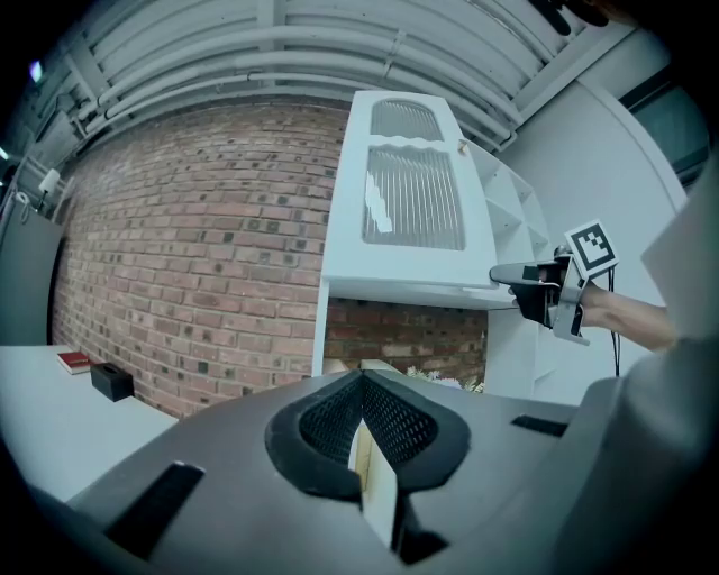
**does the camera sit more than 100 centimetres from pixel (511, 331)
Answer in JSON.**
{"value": false}

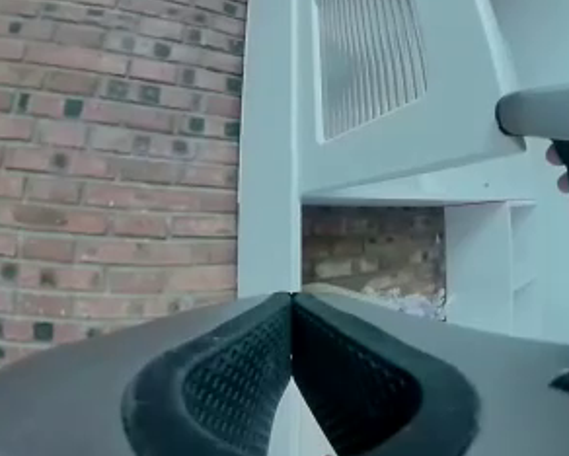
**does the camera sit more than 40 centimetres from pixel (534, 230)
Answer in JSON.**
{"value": true}

